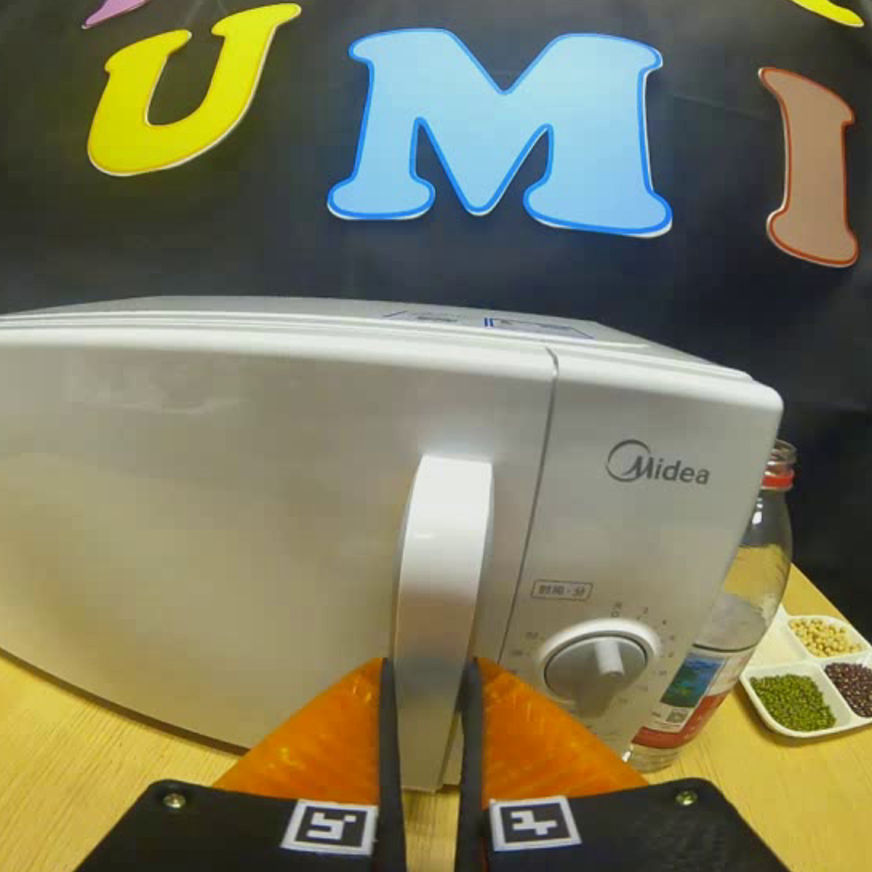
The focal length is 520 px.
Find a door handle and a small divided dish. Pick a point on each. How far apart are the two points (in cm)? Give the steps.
Door handle: pixel (442, 570), depth: about 11.6 cm
Small divided dish: pixel (823, 677), depth: about 26.2 cm
Difference across the image: about 31.1 cm
Depth difference = 26.2 - 11.6 = 14.6 cm
Straight-line distance = sqrt(difference across the image^2 + depth difference^2) = sqrt(31.1^2 + 14.6^2) = 34.4 cm
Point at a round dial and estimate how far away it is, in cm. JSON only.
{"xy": [600, 666], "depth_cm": 14.4}
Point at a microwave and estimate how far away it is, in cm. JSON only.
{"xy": [226, 520], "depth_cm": 14.2}
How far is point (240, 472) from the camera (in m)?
0.135
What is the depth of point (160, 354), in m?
0.125
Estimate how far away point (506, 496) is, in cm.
13.2
